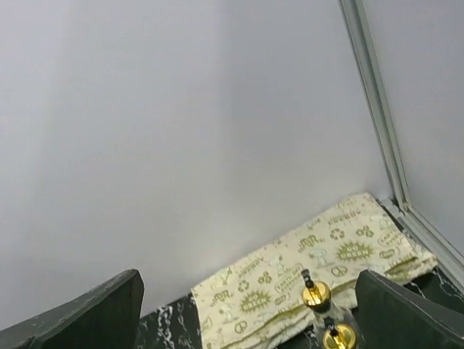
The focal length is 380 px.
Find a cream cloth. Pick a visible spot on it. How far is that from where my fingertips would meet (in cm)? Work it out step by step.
Where the fingertips would meet: at (245, 279), depth ~ 14.9 cm
Cream cloth: at (251, 309), depth ~ 81.3 cm
Ahead = object depth - fingertip depth = 81.3 - 14.9 = 66.4 cm
Right of the fingertips ~ 0.5 cm
Down from the fingertips ~ 14.9 cm
Distance = sqrt(ahead**2 + right**2 + down**2) = sqrt(66.4**2 + 0.5**2 + 14.9**2) = 68.1 cm
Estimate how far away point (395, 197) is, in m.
0.90
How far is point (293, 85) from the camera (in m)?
0.72
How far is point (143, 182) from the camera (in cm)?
77.0
